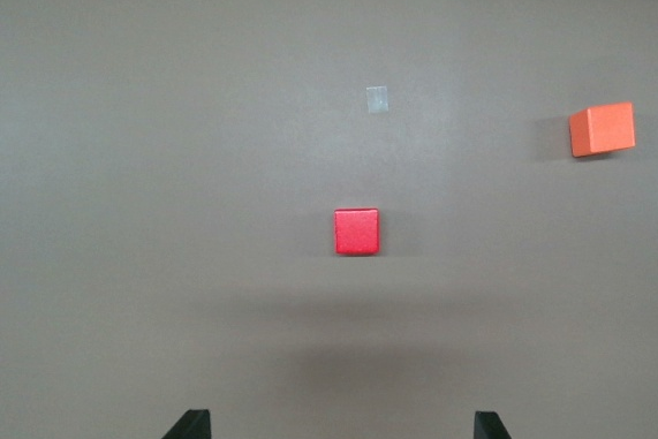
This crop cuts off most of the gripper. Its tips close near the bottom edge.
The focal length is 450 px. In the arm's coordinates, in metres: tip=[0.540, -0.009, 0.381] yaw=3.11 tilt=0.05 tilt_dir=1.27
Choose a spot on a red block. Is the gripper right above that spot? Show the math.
Red block: at (357, 225)
Spot straight below the gripper: (368, 259)
Offset right in the image ~ -0.010 m
Offset up in the image ~ 0.045 m
Image right, in the arm's axes = (cos(yaw), sin(yaw)) = (cos(3.11), sin(3.11)) = (-1.000, 0.032)
Image up, in the arm's axes = (-sin(yaw), cos(yaw)) = (-0.032, -1.000)
Move = offset right * image right + offset up * image up = -0.010 * (-1.000, 0.032) + 0.045 * (-0.032, -1.000) = (0.009, -0.045) m
Goal = tip + move = (0.540, -0.009) + (0.009, -0.045) = (0.549, -0.054) m
Distance to move = sqrt(0.009**2 + (-0.045)**2) = 0.046 m
Lined up (within 0.02 m)? 0.046 >= 0.02, so no
